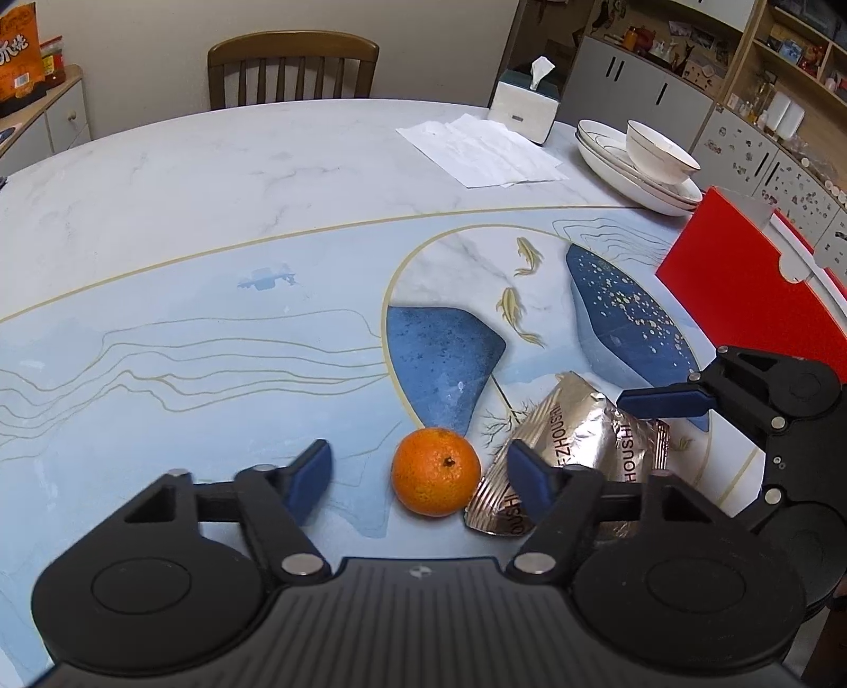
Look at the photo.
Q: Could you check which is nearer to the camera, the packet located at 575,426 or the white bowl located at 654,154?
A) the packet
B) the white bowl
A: A
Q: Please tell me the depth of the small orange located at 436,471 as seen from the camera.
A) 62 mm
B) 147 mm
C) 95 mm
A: B
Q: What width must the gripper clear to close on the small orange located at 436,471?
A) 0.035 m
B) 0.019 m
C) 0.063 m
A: A
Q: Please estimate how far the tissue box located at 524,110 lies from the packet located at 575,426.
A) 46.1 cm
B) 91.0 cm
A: A
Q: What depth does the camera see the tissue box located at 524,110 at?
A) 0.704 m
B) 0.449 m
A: B
